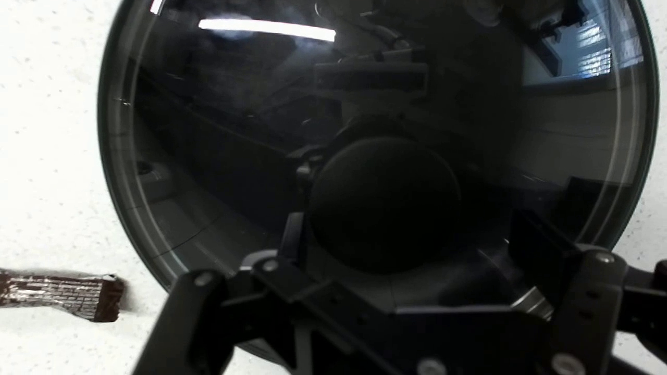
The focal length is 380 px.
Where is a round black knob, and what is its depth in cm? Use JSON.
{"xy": [385, 203], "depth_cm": 14.5}
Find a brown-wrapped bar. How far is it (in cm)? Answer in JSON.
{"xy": [62, 294], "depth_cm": 27.0}
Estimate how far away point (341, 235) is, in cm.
14.8
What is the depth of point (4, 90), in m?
0.25
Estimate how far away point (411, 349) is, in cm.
7.4
